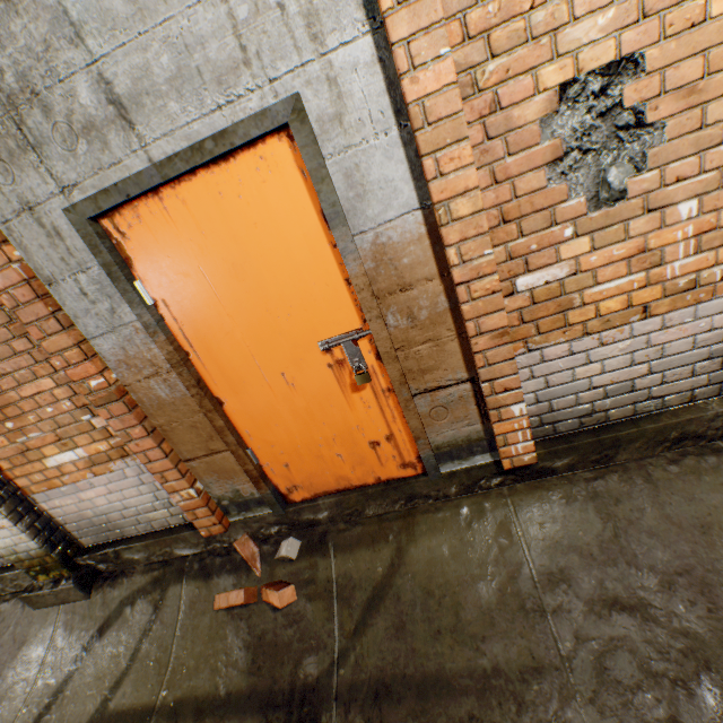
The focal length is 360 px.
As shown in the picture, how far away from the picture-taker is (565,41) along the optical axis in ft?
4.66

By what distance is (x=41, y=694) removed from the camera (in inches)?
106

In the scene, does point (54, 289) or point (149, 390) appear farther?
point (149, 390)

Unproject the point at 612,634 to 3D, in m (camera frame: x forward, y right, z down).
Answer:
(1.81, 1.26, 1.37)

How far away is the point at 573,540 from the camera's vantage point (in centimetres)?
212

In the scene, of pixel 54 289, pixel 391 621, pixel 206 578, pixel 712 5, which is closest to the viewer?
pixel 712 5

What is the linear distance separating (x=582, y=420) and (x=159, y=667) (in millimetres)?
3298

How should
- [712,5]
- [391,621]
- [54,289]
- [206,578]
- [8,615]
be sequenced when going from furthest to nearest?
[8,615] > [206,578] > [391,621] > [54,289] > [712,5]

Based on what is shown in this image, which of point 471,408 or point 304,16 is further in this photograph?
point 471,408

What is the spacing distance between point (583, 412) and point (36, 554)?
4.24m

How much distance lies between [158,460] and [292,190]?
6.25 feet

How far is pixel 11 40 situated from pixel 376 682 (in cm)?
346

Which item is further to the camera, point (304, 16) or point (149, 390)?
point (149, 390)

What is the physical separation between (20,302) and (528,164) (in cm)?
262

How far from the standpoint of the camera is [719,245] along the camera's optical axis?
174 cm

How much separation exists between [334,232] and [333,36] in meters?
0.71

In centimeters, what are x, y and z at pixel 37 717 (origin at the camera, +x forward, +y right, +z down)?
(256, -229, 252)

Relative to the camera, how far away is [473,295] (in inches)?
68.9

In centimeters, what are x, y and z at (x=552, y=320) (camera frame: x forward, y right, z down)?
(196, 104, -22)

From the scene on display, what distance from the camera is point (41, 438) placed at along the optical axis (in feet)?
8.45

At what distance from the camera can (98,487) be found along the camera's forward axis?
279 centimetres

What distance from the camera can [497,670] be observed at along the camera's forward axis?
1.87 meters

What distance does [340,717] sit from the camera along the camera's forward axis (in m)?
1.96
